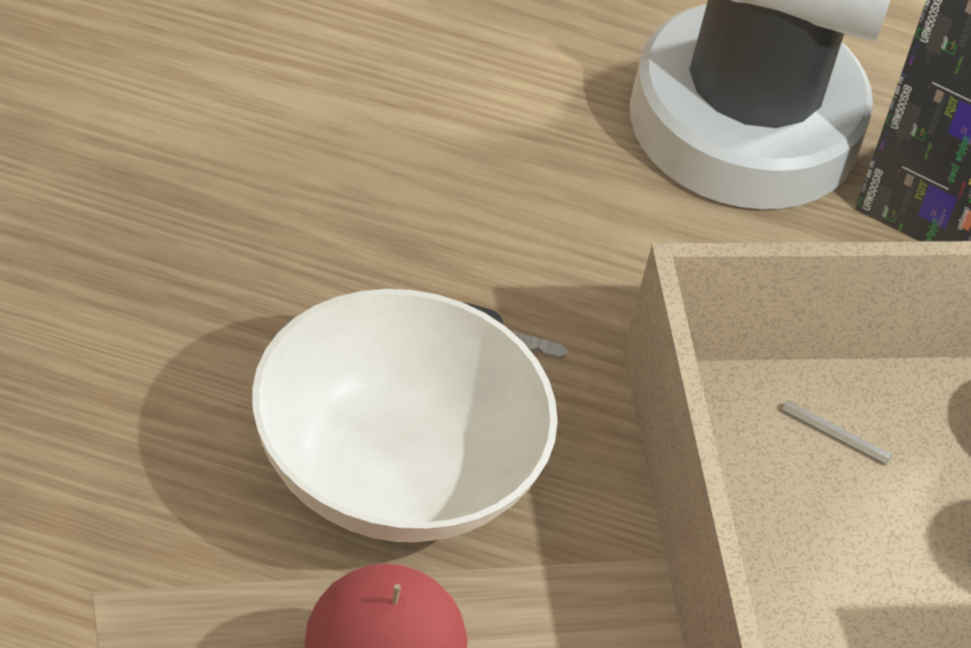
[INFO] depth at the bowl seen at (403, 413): 1.33 m.
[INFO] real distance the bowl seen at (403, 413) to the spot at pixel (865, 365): 0.22 m.
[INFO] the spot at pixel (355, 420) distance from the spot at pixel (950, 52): 0.32 m.
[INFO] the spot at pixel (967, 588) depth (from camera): 1.32 m.
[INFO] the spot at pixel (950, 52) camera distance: 1.37 m.
